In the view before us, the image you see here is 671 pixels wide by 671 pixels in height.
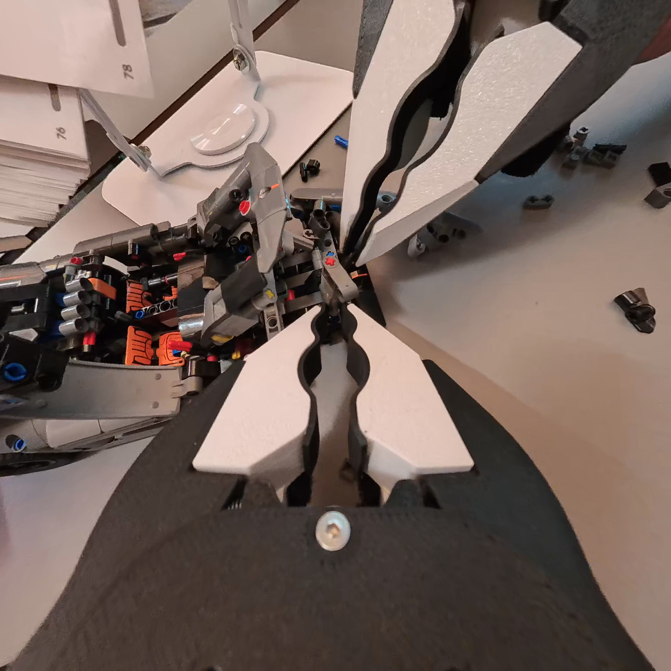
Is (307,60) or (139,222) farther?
(307,60)

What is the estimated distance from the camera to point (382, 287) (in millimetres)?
180

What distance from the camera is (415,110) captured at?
118 millimetres

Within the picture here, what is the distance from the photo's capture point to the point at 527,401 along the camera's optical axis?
141 mm

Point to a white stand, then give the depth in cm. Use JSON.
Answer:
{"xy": [203, 120], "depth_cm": 26.3}

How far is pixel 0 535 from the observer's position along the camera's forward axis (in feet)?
0.55

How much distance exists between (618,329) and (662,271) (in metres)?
0.04

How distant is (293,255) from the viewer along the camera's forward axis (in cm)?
17.2

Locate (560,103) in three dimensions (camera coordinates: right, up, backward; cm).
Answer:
(7.2, 7.4, -8.9)

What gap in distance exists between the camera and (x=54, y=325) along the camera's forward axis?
13.5 cm

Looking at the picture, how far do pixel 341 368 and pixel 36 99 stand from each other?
15.6 cm

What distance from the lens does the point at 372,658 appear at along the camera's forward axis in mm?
37

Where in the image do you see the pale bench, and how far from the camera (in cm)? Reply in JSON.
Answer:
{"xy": [508, 381], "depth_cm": 14.6}

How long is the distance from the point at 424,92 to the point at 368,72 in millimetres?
23

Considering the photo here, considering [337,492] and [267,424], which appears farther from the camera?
[337,492]

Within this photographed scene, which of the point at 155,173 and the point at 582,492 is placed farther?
the point at 155,173

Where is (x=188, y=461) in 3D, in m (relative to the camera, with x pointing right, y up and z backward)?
(-0.034, -0.029, -0.064)

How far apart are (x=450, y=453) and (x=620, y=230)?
19.0 centimetres

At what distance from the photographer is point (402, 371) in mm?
90

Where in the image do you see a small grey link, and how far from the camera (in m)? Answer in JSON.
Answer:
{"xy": [336, 279], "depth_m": 0.128}

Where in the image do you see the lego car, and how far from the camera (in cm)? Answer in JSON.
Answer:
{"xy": [152, 308], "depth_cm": 15.7}
